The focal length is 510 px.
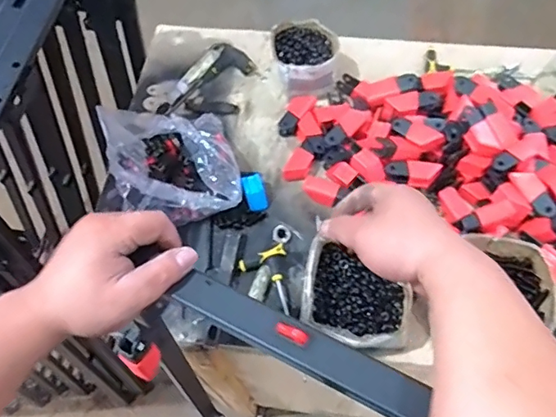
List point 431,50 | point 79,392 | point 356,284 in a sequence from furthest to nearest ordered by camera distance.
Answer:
point 79,392 → point 431,50 → point 356,284

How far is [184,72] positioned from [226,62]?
0.080 metres

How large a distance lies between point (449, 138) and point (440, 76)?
0.463 ft

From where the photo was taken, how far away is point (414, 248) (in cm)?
38.1

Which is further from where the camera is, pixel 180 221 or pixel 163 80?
pixel 163 80

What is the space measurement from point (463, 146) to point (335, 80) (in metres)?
0.265

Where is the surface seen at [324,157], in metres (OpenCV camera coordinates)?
(0.077, -0.083, 0.840)

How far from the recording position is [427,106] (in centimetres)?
85.9

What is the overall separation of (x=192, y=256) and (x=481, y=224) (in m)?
0.486

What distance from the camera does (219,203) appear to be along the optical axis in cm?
77.6

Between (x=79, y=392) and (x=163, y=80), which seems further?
(x=79, y=392)

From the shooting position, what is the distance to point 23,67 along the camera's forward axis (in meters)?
0.565

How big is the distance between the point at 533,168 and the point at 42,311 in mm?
705

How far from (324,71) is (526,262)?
1.486ft

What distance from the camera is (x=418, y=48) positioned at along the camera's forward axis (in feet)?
3.225

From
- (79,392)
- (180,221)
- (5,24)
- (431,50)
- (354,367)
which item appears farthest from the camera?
(79,392)

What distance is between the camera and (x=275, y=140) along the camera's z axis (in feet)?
2.914

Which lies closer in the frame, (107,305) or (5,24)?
(107,305)

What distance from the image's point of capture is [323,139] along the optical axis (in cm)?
83.0

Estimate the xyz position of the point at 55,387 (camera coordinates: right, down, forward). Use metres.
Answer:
(-0.610, 0.492, 1.409)

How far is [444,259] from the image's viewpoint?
0.361 metres

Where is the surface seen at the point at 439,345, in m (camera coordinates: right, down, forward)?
(0.109, 0.093, 0.339)

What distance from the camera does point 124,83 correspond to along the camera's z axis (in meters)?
1.030
